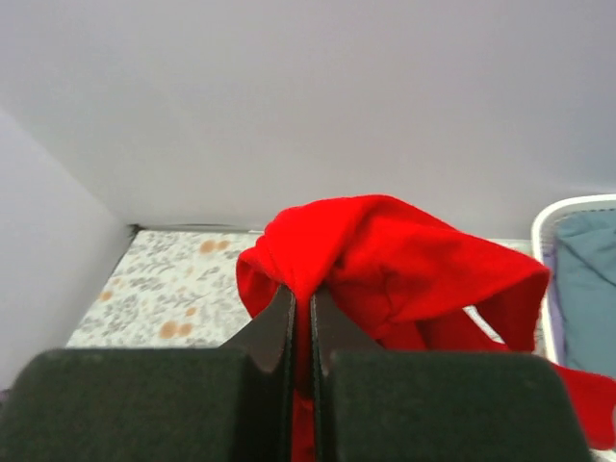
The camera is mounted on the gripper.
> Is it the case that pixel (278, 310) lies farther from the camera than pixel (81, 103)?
No.
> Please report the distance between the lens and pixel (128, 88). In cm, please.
62.6 centimeters.
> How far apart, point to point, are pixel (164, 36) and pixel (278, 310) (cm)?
55.7 centimeters.
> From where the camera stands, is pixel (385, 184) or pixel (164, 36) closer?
Pixel (164, 36).
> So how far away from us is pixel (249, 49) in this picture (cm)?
51.0 centimeters.
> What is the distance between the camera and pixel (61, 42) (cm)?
58.3 centimeters.
